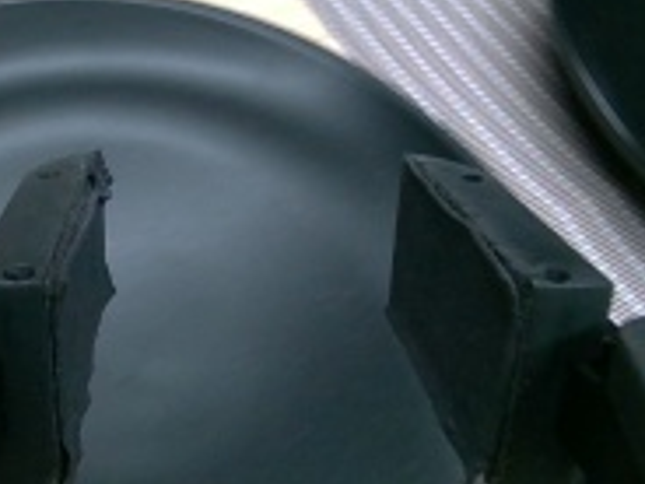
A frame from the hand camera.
Compute the depth of the spot at pixel 583,184 in camera coordinates. Round it. Don't use digits.

twenty-eight centimetres

Compute the depth of the spot at pixel 127,61 in camera coordinates. Round it. Don't use digits.

twenty-one centimetres

Compute the depth of the spot at pixel 268,450 in camera coordinates. Round it. Don't use digits.

eighteen centimetres

Compute the depth of the spot at pixel 352,289 in camera coordinates. Round it. Don't use digits.

twenty-one centimetres

